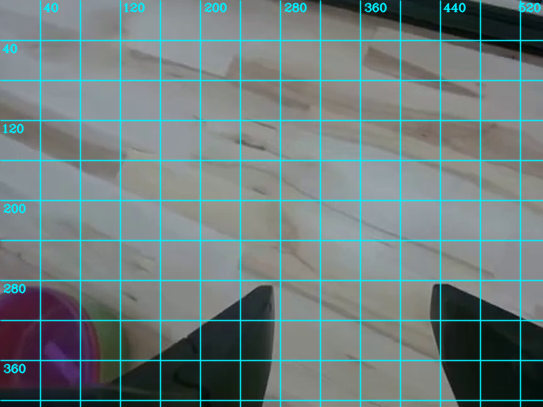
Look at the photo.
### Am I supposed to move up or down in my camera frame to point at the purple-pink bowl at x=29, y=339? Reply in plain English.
In this camera frame, the fingers aim at the purple-pink bowl at x=29, y=339 once they move down.

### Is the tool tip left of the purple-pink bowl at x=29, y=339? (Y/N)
N.

